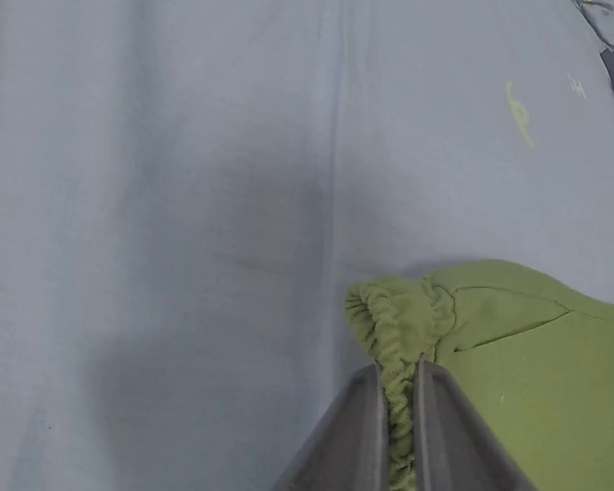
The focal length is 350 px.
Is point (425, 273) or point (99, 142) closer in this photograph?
point (99, 142)

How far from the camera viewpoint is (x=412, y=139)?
0.148 metres

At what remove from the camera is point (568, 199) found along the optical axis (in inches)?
8.74

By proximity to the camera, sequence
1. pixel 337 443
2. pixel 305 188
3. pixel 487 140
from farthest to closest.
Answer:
pixel 487 140 > pixel 305 188 > pixel 337 443

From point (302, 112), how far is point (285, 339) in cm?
7.8

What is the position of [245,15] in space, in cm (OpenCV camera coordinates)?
(-2.7, -8.4, 11.8)

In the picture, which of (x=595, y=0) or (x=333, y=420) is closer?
(x=333, y=420)

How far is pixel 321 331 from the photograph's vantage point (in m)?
0.114

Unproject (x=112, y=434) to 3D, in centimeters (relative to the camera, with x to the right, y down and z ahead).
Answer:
(-5.1, 4.8, 8.4)

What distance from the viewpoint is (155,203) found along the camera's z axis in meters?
0.097

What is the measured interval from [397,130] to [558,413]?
17.0 centimetres

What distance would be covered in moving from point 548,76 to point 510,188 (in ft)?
0.596

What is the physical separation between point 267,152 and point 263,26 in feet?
0.173

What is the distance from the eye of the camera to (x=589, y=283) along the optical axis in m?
0.217

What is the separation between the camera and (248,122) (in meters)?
0.113

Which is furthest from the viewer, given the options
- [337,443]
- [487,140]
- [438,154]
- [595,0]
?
[595,0]

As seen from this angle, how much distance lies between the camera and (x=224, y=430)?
96 millimetres

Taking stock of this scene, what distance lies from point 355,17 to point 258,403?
16.2cm

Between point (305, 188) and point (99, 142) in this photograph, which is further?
point (305, 188)

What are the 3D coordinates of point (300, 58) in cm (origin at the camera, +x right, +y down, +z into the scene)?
(-0.5, -7.2, 12.7)

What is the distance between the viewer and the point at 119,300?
0.295 feet

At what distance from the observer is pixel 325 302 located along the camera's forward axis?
0.382ft

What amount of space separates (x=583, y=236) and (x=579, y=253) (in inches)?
0.88
